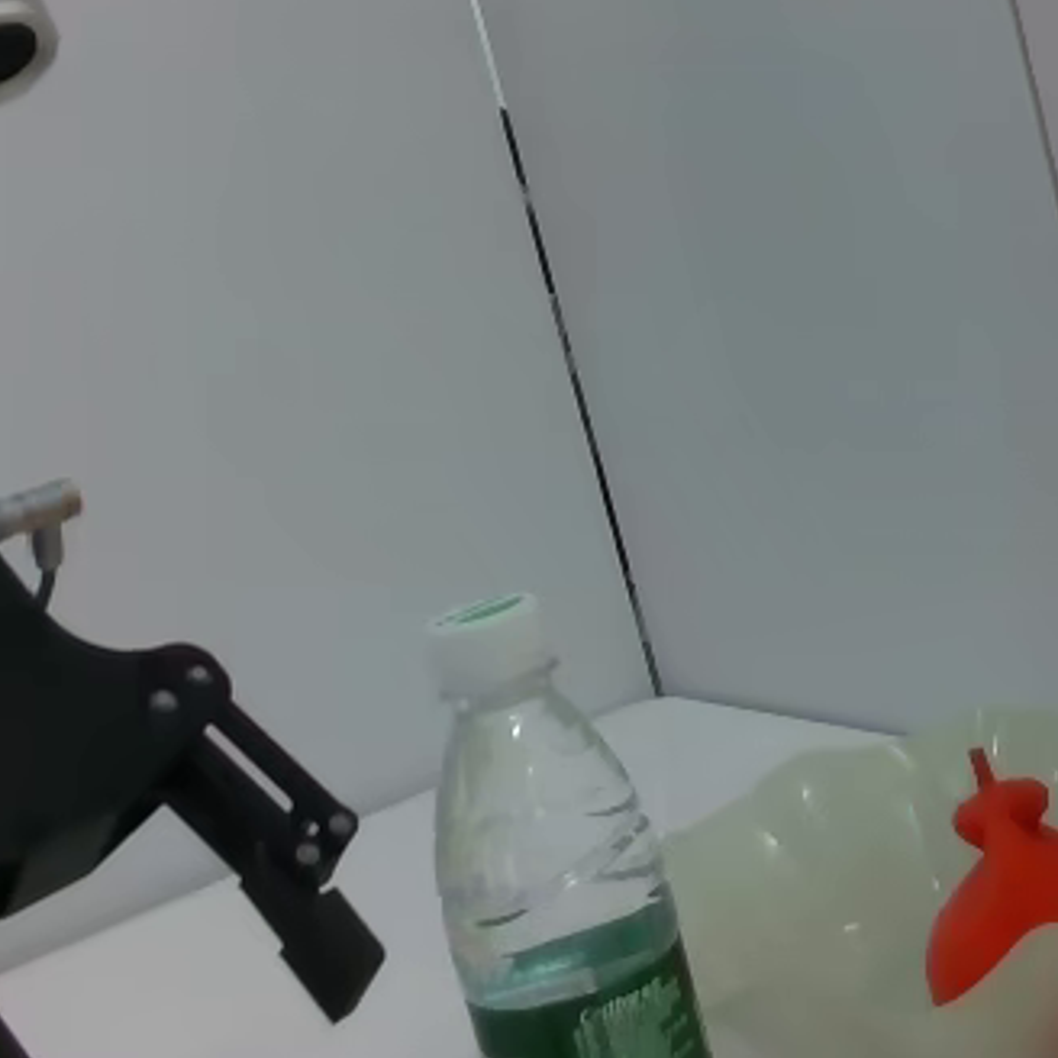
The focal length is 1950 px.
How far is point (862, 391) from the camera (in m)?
0.862
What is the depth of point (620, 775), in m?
0.525
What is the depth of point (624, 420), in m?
1.048
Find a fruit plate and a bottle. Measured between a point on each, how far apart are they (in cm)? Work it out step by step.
Fruit plate: at (811, 885), depth ≈ 66.8 cm
Bottle: at (559, 908), depth ≈ 50.3 cm
Difference across the image ≈ 8.7 cm
Depth difference = 66.8 − 50.3 = 16.5 cm
Total distance = √(difference across the image² + depth difference²) = √(8.7² + 16.5²) = 18.7 cm
